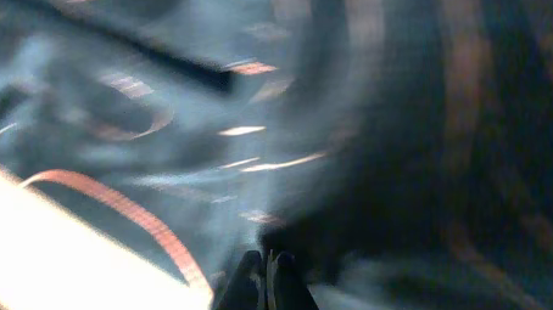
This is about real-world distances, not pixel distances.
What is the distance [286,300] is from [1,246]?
0.627ft

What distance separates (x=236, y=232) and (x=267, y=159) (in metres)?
0.027

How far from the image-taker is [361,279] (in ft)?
0.308

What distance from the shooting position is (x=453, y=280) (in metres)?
0.085

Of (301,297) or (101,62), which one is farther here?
(101,62)

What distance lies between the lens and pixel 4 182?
0.540 feet

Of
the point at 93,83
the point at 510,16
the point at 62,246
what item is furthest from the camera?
the point at 62,246

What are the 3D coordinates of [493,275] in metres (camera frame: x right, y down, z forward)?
(0.043, 0.024, 0.081)

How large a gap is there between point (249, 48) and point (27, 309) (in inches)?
8.49

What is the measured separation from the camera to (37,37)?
11.4 cm

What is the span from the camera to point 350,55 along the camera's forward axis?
7.3 cm

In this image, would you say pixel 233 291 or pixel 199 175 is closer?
pixel 233 291

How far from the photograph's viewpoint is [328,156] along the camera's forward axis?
0.084 metres

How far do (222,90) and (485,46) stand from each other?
5.4 cm

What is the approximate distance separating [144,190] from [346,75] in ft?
0.247

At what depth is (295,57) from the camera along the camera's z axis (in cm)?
7.8

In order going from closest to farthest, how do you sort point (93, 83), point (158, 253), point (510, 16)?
point (510, 16) → point (93, 83) → point (158, 253)

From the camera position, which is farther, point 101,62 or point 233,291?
point 101,62

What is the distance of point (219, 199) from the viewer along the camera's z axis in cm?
10.7

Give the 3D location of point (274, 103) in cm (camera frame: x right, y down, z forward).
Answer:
(0.0, -1.1, 8.5)

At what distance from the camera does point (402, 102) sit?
7.2 cm

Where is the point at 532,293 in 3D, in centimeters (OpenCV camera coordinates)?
(4.9, 2.7, 7.9)

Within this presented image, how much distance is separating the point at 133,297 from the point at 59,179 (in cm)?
5.4
